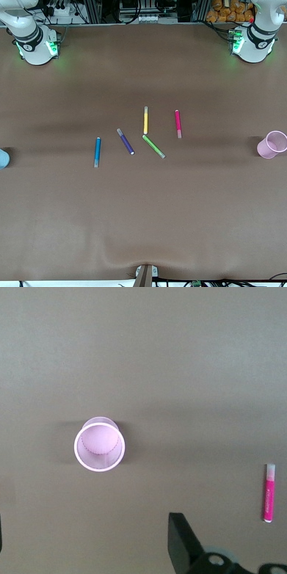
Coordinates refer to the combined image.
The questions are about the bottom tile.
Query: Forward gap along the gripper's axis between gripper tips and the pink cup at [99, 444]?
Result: 42.9 cm
